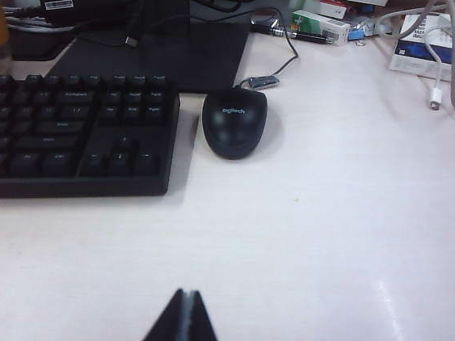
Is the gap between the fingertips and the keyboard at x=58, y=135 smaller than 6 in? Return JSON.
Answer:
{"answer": false}
